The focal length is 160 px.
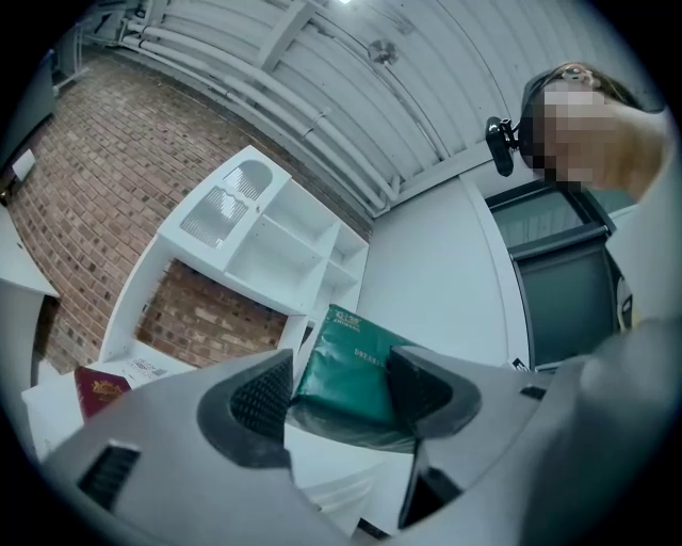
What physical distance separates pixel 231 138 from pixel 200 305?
1.25 meters

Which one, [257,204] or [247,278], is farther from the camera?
[247,278]

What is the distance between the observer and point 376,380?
84 mm

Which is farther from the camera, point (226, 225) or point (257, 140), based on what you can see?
point (257, 140)

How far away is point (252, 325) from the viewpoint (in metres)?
0.81

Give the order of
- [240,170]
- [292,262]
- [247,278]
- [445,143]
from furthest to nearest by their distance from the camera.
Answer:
[445,143], [292,262], [247,278], [240,170]

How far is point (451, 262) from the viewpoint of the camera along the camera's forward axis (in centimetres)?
97.3

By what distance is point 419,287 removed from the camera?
3.537 feet

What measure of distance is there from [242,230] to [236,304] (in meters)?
0.43

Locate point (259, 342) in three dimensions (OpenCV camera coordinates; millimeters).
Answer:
(-470, 404, 819)

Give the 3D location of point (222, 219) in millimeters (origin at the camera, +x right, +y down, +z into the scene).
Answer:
(-488, -218, 552)

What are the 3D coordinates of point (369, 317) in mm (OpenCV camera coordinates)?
(226, 367, 1276)

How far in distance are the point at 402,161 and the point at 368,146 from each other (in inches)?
15.54

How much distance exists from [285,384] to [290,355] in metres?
0.02

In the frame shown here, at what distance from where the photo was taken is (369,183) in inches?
61.02

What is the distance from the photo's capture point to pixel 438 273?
39.89 inches

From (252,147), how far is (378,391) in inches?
42.73

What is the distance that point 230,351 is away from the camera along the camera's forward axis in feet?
2.31

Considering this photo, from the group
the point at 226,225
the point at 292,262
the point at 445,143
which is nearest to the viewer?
the point at 226,225

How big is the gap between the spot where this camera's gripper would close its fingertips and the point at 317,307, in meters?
0.97

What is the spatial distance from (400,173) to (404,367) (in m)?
1.99

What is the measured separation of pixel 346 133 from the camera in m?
1.31

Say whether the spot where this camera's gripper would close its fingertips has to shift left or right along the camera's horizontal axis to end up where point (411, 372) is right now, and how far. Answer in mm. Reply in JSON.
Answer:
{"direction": "right", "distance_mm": 27}

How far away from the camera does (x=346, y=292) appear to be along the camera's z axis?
3.449ft

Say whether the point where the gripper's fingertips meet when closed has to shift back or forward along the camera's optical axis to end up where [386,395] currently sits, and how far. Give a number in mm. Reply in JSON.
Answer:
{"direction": "back", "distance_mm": 32}

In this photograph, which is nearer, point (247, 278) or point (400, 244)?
point (247, 278)

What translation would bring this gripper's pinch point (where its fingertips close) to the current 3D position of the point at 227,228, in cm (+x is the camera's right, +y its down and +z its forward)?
(-47.1, -23.1, 45.2)
